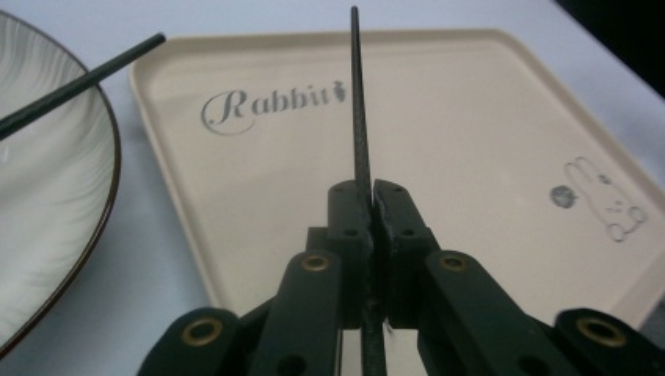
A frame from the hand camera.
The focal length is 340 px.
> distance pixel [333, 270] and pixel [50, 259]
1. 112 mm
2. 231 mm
1
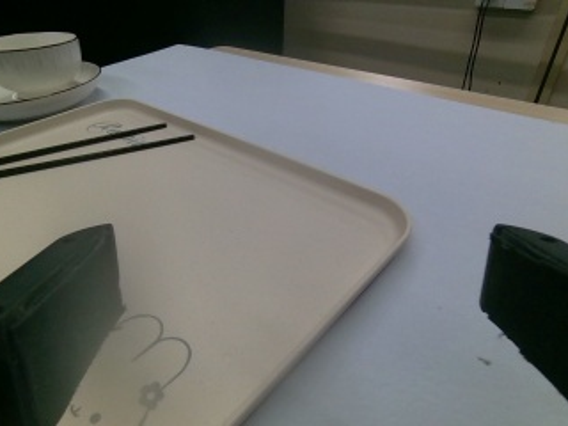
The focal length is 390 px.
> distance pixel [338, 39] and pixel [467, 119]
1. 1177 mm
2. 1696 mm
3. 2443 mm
2
